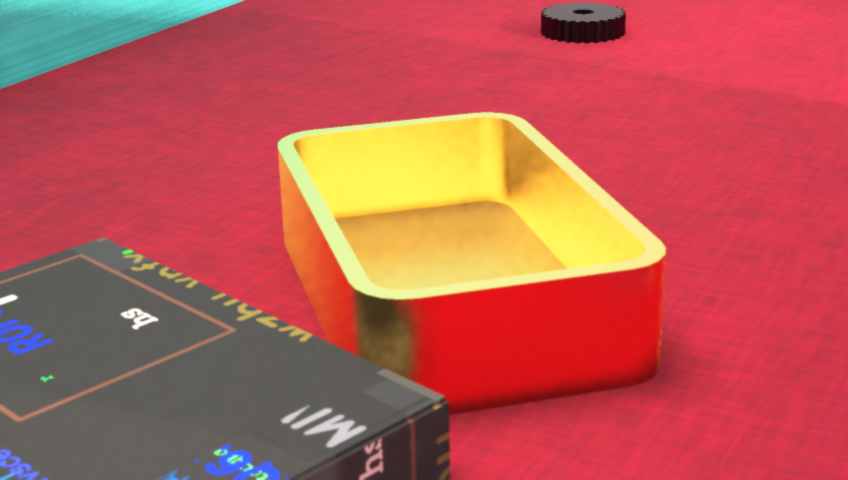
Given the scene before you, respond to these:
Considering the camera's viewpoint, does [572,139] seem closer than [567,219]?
No

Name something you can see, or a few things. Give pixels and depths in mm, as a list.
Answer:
- gear (583, 22): 603 mm

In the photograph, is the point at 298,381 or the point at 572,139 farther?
the point at 572,139

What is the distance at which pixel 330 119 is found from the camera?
51.1cm

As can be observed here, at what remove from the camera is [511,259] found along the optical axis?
1.244 ft

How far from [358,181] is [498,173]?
0.04 meters

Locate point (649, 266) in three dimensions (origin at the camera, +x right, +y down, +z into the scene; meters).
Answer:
(0.051, 0.006, 0.307)

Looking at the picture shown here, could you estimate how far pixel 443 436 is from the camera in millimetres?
278

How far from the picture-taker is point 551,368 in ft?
1.01

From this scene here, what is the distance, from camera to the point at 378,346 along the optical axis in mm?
300

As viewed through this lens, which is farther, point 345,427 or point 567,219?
point 567,219

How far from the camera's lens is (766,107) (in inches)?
20.18

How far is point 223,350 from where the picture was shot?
0.976 ft

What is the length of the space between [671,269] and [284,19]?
13.15 inches

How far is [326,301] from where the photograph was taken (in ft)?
1.10

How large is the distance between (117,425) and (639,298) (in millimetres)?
119

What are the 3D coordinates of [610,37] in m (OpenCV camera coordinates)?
(0.084, -0.091, 0.608)

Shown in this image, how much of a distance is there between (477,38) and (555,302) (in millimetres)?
332
